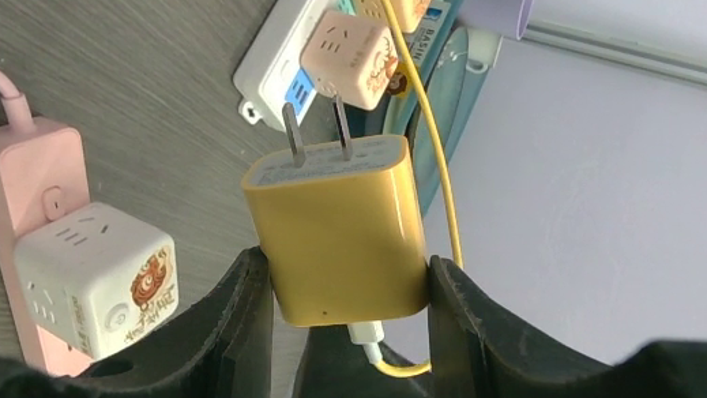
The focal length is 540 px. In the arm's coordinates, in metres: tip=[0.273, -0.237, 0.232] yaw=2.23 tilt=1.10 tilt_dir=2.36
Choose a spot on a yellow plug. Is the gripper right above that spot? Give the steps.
Yellow plug: at (334, 221)
Where the gripper would land: left of the picture
Offset right in the picture ≈ -0.007 m (measured parallel to the ground, though from here the point appears right of the landing spot)
Offset up in the picture ≈ 0.023 m
Picture right, in the arm's axes = (cos(yaw), sin(yaw)) = (cos(2.23), sin(2.23)) = (-0.612, 0.790)
Picture up, in the arm's axes = (-sin(yaw), cos(yaw)) = (-0.790, -0.612)
Move = offset right × picture right + offset up × picture up = -0.007 × (-0.612, 0.790) + 0.023 × (-0.790, -0.612) = (-0.014, -0.020) m
New position = tip + move = (0.273, -0.237) + (-0.014, -0.020) = (0.259, -0.257) m
Distance to move = √((-0.014)² + (-0.020)²) = 0.024 m
Lined up (within 0.02 m)? 0.024 ≥ 0.02, so no
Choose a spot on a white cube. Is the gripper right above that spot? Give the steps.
White cube: at (98, 267)
Where the gripper would land: left of the picture
Offset right in the picture ≈ 0.004 m
Offset up in the picture ≈ -0.079 m
Picture right, in the arm's axes = (cos(yaw), sin(yaw)) = (cos(2.23), sin(2.23)) = (-0.612, 0.790)
Picture up, in the arm's axes = (-sin(yaw), cos(yaw)) = (-0.790, -0.612)
Move = offset right × picture right + offset up × picture up = 0.004 × (-0.612, 0.790) + (-0.079) × (-0.790, -0.612) = (0.060, 0.052) m
New position = tip + move = (0.273, -0.237) + (0.060, 0.052) = (0.333, -0.185) m
Distance to move = √(0.060² + 0.052²) = 0.079 m
Lined up (within 0.02 m)? 0.079 ≥ 0.02, so no
